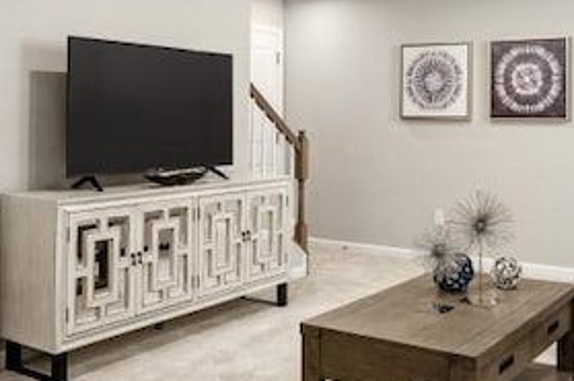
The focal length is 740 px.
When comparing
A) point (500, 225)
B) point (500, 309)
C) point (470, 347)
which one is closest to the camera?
point (470, 347)

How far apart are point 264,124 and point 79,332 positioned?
2542 millimetres

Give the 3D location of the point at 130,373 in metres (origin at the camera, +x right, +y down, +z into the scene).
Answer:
(-0.72, 0.85, 3.65)

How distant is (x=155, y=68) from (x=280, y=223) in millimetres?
1247

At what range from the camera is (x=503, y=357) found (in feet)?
8.47

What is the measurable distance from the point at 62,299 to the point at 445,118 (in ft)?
11.8

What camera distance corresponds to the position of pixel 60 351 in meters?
3.48

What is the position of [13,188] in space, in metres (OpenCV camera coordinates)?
(-1.36, -0.02, 3.87)

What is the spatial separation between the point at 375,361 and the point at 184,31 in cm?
274

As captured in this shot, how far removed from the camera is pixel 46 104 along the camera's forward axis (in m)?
3.98

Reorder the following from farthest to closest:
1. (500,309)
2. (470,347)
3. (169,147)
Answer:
(169,147)
(500,309)
(470,347)

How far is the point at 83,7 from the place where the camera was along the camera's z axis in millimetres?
4074

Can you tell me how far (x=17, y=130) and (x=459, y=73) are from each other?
3.50m

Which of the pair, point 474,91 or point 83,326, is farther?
point 474,91

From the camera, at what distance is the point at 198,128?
4.47m

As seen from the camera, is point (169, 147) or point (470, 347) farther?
point (169, 147)

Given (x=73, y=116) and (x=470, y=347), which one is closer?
(x=470, y=347)

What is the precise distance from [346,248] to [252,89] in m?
2.06

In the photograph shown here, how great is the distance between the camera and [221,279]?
4.32 m

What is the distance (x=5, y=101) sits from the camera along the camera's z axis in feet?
12.5

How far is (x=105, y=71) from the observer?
3.93 m

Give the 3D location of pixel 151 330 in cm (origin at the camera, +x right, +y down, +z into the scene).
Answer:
(-75, 77, 433)

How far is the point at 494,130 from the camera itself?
580 cm
